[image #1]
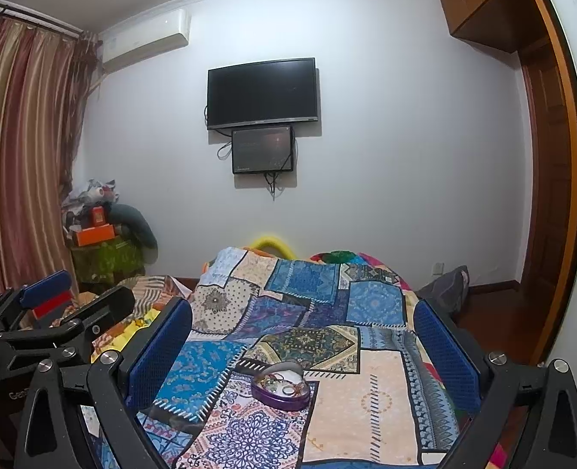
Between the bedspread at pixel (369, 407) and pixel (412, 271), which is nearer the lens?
The bedspread at pixel (369, 407)
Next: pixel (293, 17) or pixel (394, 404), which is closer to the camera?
Pixel (394, 404)
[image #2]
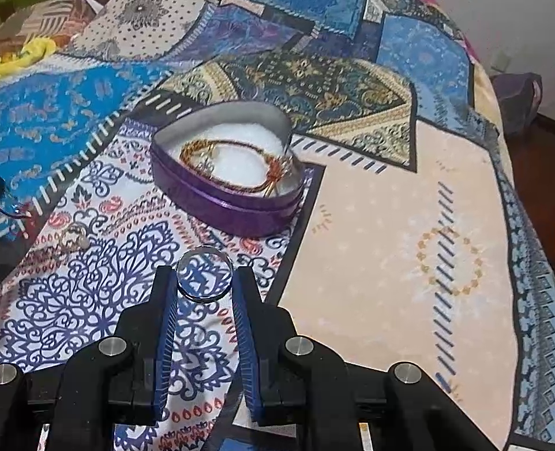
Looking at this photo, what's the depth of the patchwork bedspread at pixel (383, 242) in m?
0.23 meters
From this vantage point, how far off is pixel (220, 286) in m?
0.18 meters
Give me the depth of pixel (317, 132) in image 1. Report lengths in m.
1.60 meters
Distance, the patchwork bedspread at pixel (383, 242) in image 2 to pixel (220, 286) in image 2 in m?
0.11 meters
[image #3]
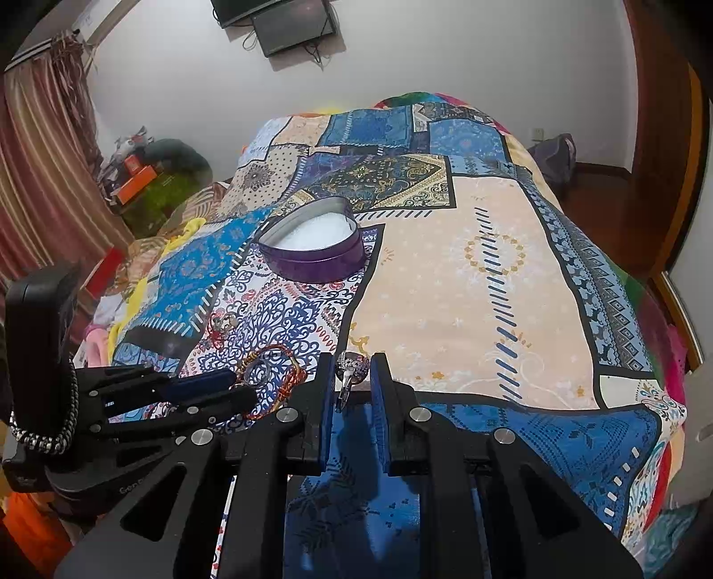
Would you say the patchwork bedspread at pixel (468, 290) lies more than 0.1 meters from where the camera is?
Yes
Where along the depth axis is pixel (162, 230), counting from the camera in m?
1.08 meters
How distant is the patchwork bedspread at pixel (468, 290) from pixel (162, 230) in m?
1.35 meters
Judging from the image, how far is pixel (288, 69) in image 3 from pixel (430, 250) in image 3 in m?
1.50 meters
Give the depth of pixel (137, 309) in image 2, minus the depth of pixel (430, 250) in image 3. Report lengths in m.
-0.14 meters
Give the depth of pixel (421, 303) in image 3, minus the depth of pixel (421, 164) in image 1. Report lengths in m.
-1.38 meters
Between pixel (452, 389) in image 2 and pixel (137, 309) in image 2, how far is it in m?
0.17 meters
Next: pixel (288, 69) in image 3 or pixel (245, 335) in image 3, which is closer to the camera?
Pixel (245, 335) in image 3
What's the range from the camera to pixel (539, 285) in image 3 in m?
0.17 meters
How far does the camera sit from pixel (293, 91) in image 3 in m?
1.19 meters
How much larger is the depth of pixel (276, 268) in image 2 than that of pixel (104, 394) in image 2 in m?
0.14 meters
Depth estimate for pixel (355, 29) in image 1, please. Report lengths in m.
1.40 meters
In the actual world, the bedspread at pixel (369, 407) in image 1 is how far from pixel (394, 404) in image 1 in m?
0.04 meters
